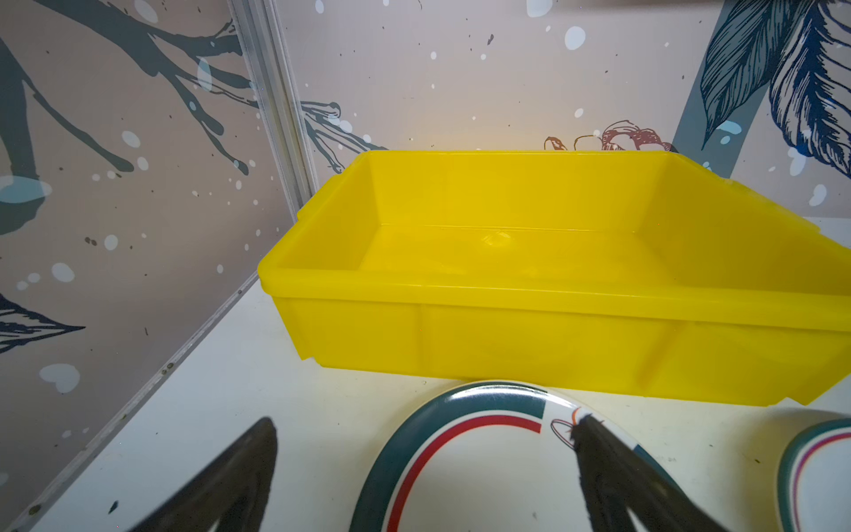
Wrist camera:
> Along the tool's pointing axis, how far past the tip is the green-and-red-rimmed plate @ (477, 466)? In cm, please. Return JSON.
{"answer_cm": 5.1}
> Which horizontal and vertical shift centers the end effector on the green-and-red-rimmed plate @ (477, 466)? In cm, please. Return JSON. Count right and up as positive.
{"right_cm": 3.5, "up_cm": -10.3}
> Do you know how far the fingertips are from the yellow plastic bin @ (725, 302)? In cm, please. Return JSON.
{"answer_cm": 18.5}
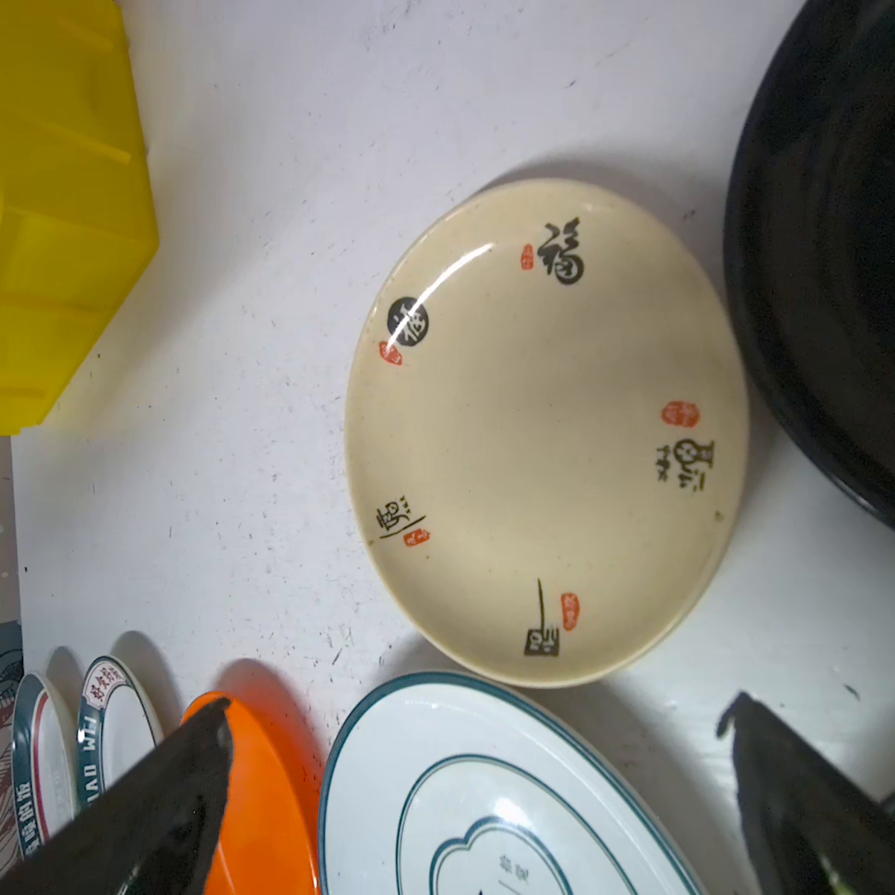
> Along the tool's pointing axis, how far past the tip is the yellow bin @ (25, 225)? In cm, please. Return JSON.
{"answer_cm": 26.5}
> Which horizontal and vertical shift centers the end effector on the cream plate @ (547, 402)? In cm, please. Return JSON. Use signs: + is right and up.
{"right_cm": 2.4, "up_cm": 2.0}
